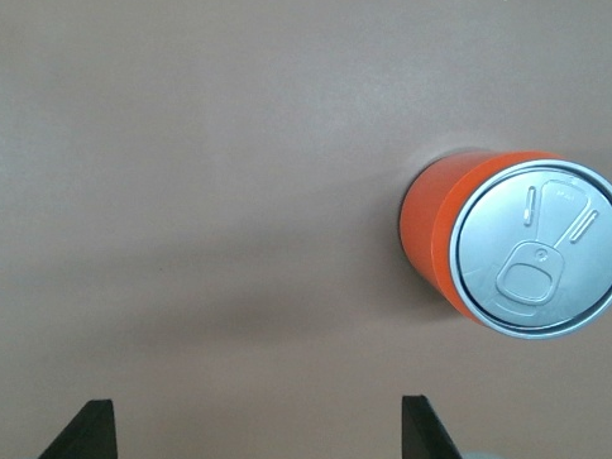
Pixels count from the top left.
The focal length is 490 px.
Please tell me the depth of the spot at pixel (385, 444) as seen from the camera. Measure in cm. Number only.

69.9

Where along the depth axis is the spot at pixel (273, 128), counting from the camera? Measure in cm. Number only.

63.9

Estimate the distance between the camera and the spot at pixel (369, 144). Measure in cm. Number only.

64.0

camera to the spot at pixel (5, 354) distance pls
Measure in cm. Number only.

69.1

